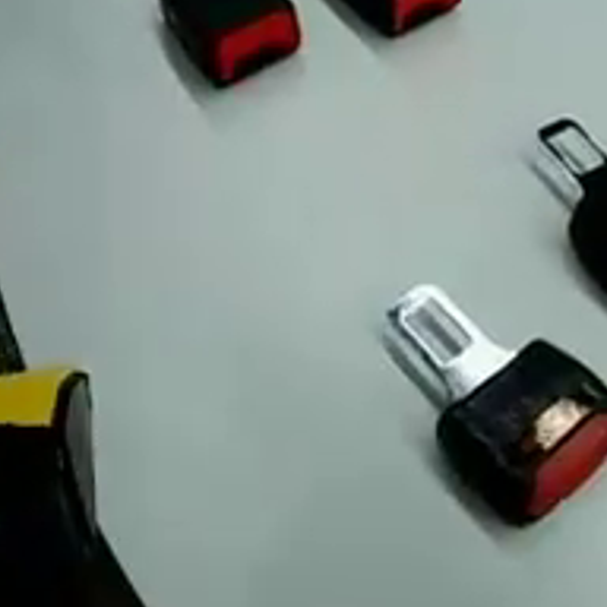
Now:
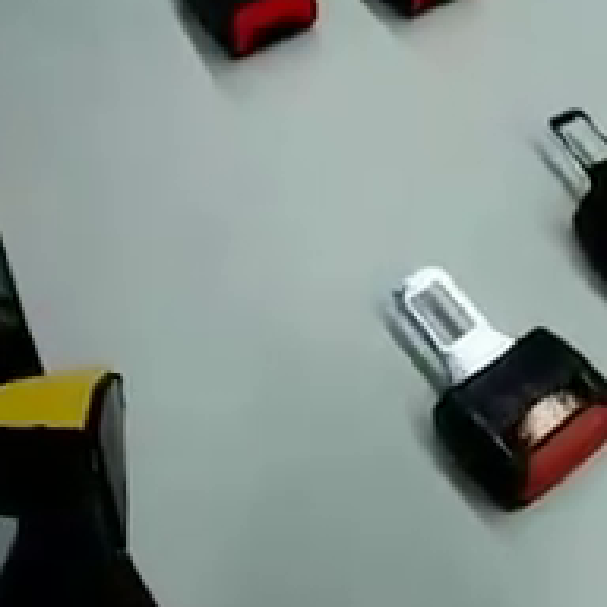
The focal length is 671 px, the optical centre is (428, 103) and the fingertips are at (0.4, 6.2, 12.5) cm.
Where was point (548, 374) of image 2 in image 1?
[549, 386]
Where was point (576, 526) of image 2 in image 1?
[588, 537]
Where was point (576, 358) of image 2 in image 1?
[578, 369]
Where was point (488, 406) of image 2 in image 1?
[489, 422]
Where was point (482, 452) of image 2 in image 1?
[487, 469]
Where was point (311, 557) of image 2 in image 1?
[320, 580]
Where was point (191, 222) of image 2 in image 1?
[183, 251]
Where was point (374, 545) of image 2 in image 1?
[383, 565]
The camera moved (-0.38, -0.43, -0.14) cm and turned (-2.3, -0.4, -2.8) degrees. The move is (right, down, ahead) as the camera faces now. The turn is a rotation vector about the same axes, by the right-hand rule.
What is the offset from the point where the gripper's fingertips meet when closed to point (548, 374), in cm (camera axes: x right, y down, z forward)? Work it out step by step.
Same point in image 1: (549, 386)
Lens distortion: too large to triangulate
Depth by eye ≈ 20.3 cm
Right of the camera ≈ 3.9 cm
Down from the camera ≈ 8.8 cm
Offset = (right, down, depth) - fingertips = (3.9, 8.8, 20.3) - (0.4, 6.2, 12.5) = (3.5, 2.6, 7.8) cm
If I closed now, would that point be between the fingertips? no
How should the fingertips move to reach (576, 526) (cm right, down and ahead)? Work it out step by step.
Same point in image 1: (588, 537)
Lens distortion: too large to triangulate
Depth by eye ≈ 19.2 cm
Right of the camera ≈ 5.1 cm
Down from the camera ≈ 14.5 cm
Offset = (right, down, depth) - fingertips = (5.1, 14.5, 19.2) - (0.4, 6.2, 12.5) = (4.7, 8.3, 6.7) cm
If I closed now, would that point be between the fingertips? no
